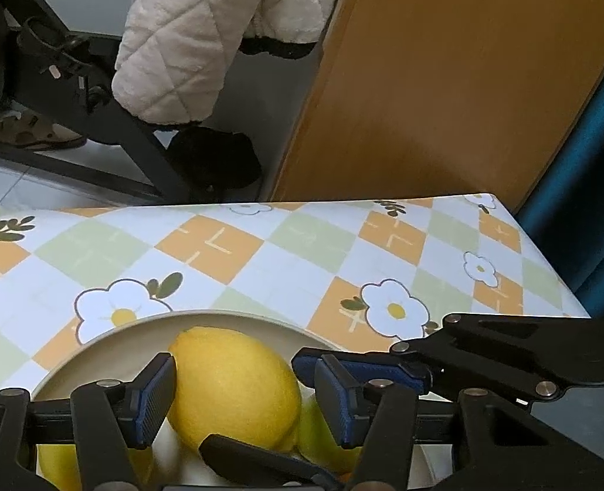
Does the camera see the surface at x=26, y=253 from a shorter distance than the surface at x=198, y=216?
yes
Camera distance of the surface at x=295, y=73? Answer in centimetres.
Close to 102.9 cm.
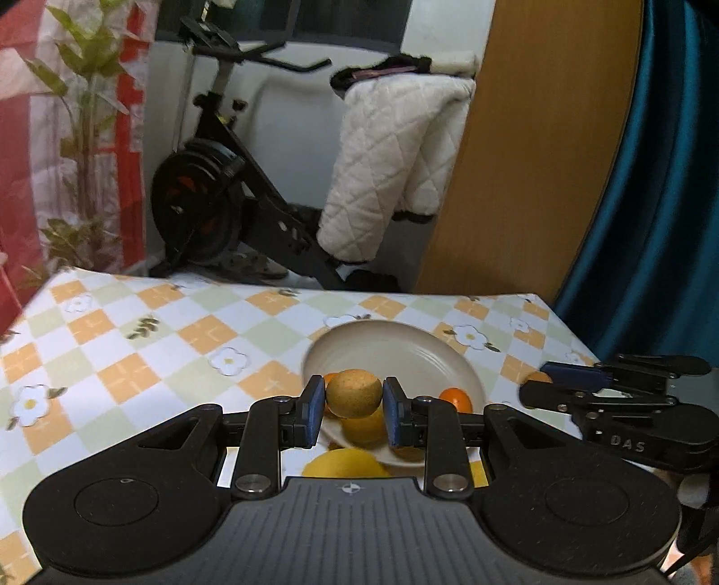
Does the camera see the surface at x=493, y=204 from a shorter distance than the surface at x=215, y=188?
yes
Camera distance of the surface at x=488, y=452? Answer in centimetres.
Close to 8.4 cm.
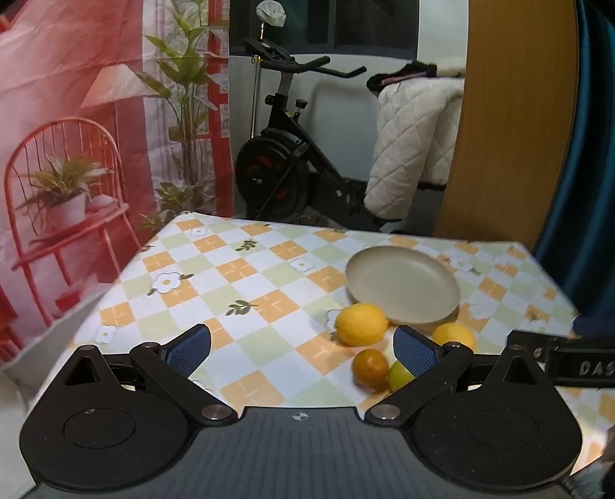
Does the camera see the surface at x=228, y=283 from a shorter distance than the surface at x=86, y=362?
no
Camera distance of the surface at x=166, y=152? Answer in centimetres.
Close to 89.4 cm.
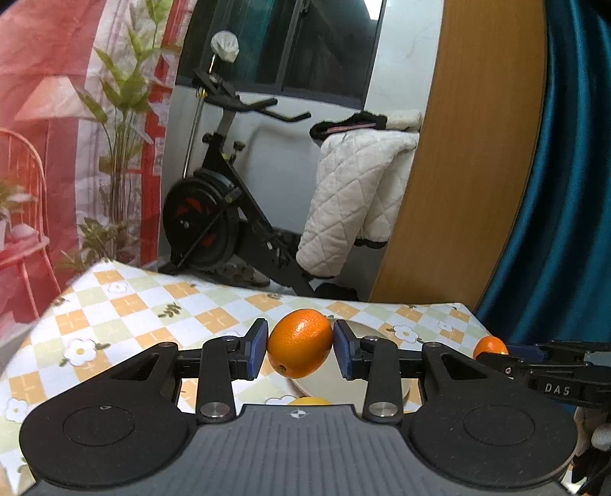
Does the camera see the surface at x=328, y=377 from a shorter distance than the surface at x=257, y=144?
yes
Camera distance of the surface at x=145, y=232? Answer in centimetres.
Close to 101.6 cm.
